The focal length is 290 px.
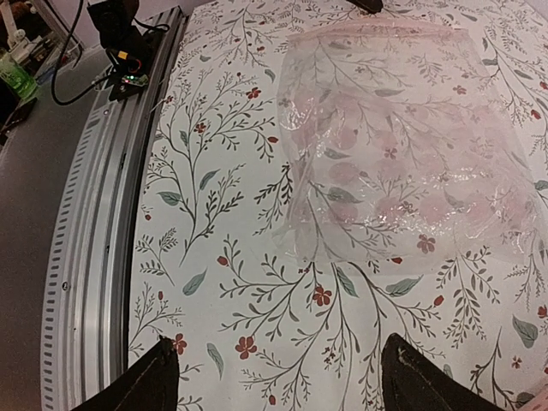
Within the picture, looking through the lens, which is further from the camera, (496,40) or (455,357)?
(496,40)

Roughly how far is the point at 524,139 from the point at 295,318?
30.0 centimetres

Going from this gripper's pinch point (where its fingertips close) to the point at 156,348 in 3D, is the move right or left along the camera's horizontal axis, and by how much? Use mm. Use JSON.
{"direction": "left", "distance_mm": 40}

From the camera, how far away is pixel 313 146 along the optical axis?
283mm

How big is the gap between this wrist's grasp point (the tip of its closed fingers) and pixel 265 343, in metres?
0.132

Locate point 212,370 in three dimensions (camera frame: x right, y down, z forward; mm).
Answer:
(-51, 137, 210)

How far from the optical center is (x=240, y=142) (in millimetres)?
306

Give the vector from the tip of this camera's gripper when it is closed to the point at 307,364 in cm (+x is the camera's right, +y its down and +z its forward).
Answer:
(2.3, 7.0, 10.5)

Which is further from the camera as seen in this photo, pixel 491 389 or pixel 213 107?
pixel 213 107

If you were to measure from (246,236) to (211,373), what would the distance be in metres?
0.123

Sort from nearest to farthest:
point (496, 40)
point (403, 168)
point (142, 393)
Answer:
point (142, 393), point (403, 168), point (496, 40)

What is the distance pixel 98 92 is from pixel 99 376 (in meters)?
0.467

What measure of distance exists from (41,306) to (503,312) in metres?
0.494

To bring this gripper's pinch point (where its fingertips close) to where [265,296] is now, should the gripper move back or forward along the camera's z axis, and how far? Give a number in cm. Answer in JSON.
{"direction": "forward", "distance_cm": 13.6}

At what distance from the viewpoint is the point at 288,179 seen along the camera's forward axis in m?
0.273

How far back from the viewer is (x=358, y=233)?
0.235m

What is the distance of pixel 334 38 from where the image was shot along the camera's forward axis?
358 millimetres

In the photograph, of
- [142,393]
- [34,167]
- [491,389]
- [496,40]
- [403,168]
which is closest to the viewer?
[142,393]

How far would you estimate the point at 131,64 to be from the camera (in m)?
0.400

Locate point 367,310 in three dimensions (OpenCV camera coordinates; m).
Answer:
(0.071, 0.082, 0.206)

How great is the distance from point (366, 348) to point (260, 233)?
0.428 ft

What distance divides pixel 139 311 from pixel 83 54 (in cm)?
69.7

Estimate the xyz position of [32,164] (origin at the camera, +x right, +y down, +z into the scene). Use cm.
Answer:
(-45.8, -7.3, 41.5)

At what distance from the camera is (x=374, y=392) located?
177 mm

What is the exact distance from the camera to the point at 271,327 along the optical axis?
21.7 centimetres

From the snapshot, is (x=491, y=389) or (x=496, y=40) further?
(x=496, y=40)

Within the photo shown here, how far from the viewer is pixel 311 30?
14.88 inches
